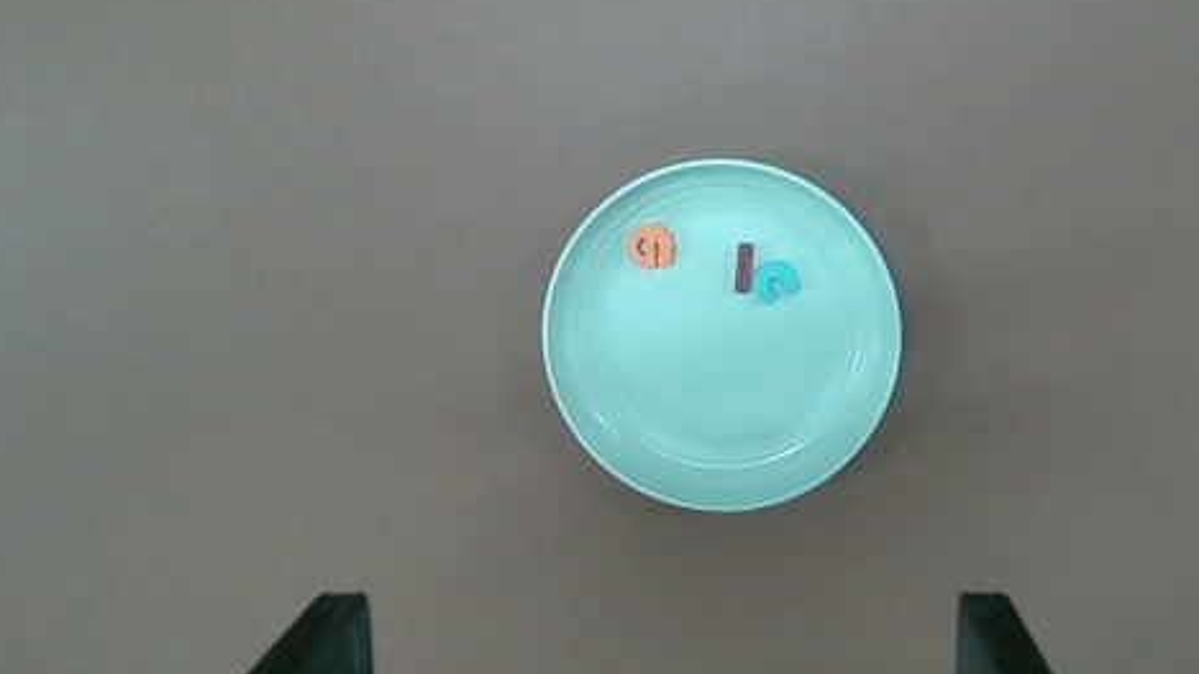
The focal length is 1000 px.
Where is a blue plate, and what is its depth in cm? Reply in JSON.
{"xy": [718, 395], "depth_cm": 56.7}
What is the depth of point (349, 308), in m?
0.576
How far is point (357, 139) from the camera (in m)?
0.563
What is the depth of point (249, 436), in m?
0.588
